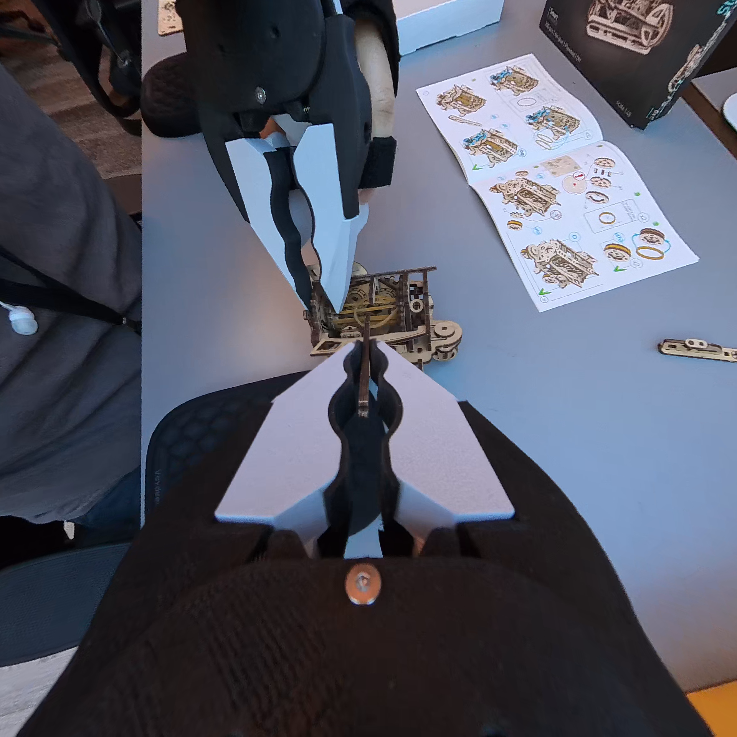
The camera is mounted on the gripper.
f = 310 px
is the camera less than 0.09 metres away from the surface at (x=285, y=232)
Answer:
Nope
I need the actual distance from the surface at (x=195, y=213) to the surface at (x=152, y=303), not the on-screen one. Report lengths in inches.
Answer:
About 4.3 inches, straight-line.
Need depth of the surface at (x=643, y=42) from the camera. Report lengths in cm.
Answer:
It's about 27.6 centimetres away.
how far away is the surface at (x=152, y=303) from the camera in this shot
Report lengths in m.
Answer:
Depth: 0.300 metres.
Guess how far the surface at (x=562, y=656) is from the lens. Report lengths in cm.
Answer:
4.3 centimetres.
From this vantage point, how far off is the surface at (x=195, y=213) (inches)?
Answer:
13.0 inches or so.
